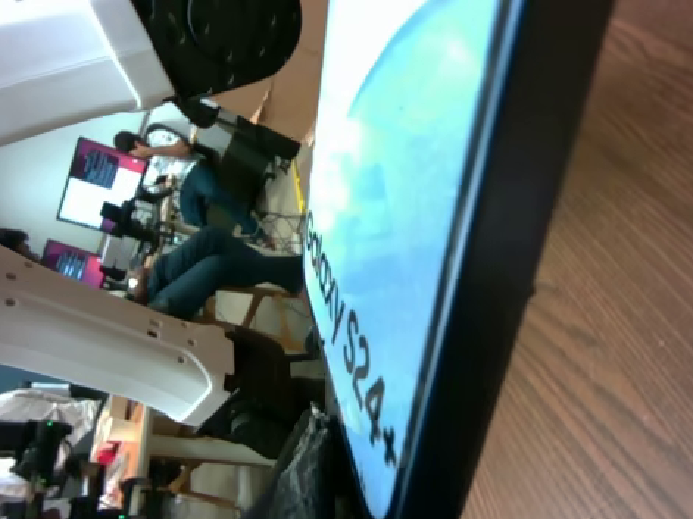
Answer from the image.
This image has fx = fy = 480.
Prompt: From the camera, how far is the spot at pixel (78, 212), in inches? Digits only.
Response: 124.3

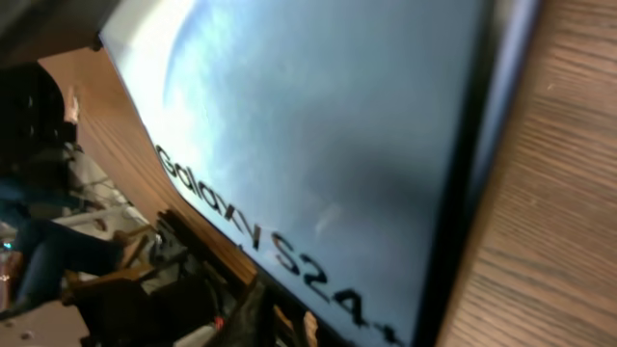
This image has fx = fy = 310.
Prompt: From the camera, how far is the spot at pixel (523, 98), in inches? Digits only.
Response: 7.4

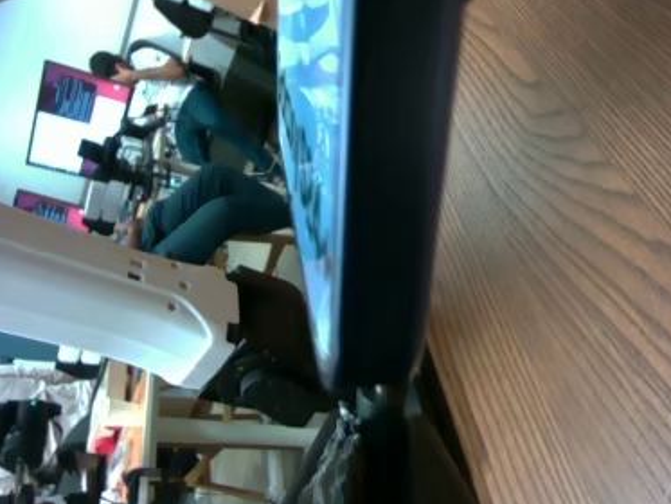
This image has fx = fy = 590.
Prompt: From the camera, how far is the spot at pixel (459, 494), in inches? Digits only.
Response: 2.6

